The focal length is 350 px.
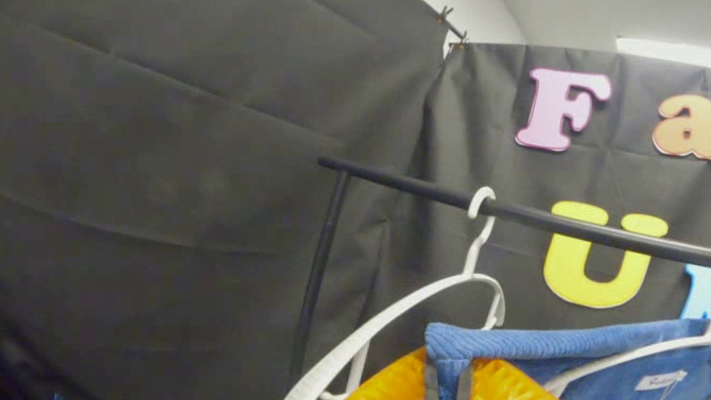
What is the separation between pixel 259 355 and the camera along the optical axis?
0.86 meters

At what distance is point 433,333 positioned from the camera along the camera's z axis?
12.8cm

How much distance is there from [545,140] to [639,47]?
2361 mm

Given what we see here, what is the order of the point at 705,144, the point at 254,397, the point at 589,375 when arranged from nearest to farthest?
the point at 589,375
the point at 705,144
the point at 254,397

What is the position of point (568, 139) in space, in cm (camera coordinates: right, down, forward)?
(63.8, -20.2, 86.0)

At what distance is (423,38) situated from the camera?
1.15 meters

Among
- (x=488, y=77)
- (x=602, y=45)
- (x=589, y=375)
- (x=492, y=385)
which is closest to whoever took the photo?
(x=492, y=385)

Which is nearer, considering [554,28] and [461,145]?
[461,145]

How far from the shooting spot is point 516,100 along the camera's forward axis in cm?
100.0

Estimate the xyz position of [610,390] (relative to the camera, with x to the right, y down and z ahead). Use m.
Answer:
(0.139, 0.140, 0.128)

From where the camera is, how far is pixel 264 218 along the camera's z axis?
0.86 m

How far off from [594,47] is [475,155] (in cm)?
265.4

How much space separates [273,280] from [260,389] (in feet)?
1.38

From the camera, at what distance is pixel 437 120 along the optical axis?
109.3cm

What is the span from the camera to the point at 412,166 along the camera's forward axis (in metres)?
1.12

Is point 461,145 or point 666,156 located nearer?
point 666,156

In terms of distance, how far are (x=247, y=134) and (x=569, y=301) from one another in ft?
3.15

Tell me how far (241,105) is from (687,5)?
113.06 inches

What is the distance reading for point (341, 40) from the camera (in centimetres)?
92.7

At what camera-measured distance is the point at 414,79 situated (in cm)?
111.4

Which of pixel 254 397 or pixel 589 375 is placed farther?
pixel 254 397

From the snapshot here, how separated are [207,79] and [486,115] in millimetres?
864

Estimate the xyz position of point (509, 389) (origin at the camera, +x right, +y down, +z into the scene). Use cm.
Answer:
(4.6, 7.6, 8.9)
